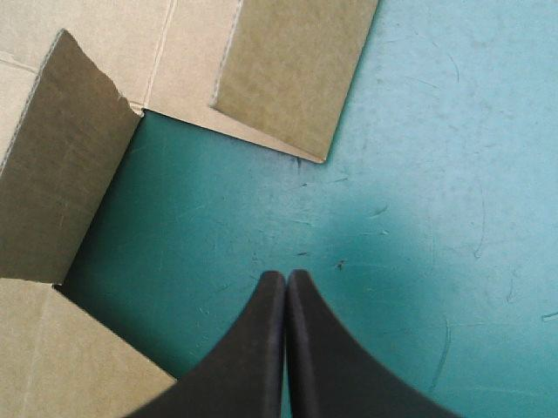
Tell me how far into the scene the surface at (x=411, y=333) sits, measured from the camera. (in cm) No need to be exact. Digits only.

20

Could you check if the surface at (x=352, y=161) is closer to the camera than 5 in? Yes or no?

No

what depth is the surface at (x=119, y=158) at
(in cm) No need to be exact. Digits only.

22

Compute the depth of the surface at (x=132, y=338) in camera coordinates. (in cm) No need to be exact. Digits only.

23

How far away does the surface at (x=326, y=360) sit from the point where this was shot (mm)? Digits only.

76

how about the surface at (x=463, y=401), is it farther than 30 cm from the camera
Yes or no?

No

